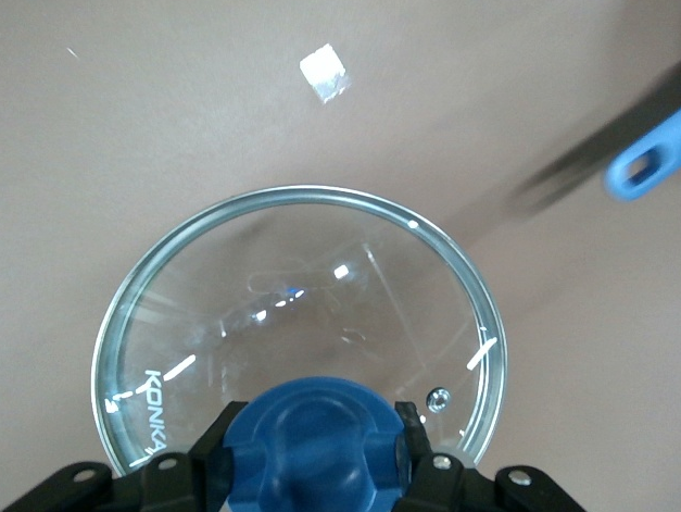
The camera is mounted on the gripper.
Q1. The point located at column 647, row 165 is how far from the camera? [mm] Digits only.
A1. 244

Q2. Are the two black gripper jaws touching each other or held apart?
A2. Held apart

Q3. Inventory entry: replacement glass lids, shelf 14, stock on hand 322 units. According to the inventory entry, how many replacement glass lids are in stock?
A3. There are 322 units in stock.

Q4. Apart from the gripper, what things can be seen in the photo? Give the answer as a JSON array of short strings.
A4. ["round clear glass lid", "blue knob", "blue handle with a hole", "small shiny white scrap"]

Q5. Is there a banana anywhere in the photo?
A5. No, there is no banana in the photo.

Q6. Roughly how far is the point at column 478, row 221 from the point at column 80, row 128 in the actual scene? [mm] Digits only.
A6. 289

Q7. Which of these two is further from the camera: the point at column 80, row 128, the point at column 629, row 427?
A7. point at column 629, row 427

